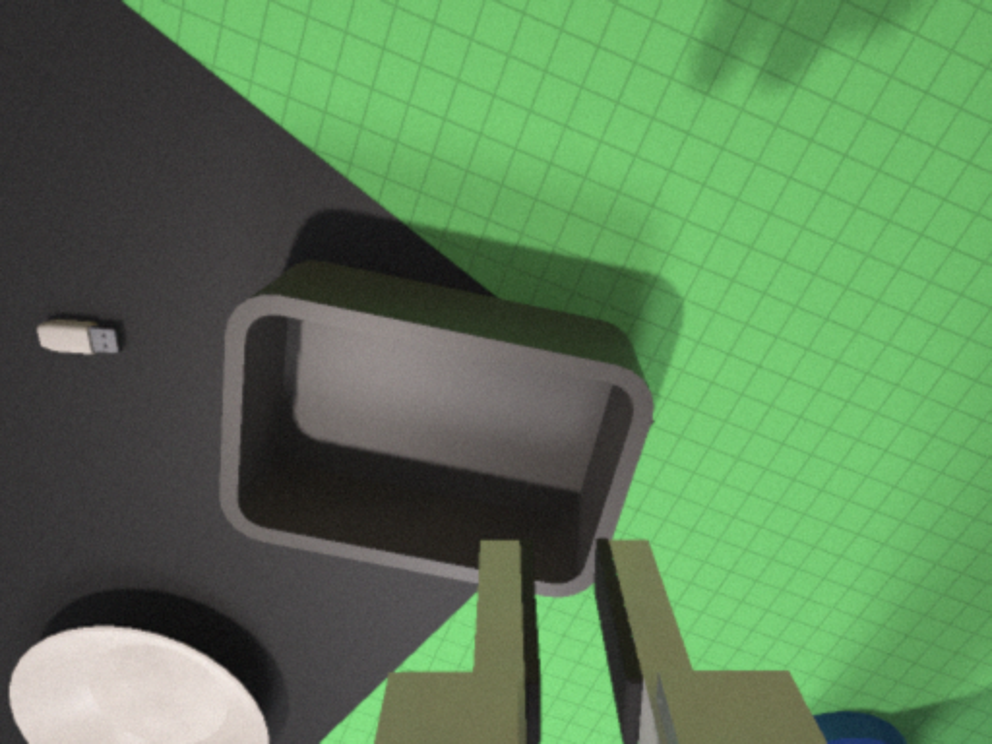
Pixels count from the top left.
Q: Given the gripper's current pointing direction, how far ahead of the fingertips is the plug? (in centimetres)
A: 18.7 centimetres
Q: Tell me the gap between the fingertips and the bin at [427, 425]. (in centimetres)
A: 20.5 centimetres
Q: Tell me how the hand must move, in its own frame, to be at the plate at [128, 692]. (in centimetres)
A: Left 24.8 centimetres, down 25.5 centimetres, forward 20.5 centimetres
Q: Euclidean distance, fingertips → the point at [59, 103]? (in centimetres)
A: 29.2 centimetres
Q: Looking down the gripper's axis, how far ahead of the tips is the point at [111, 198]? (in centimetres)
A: 19.3 centimetres
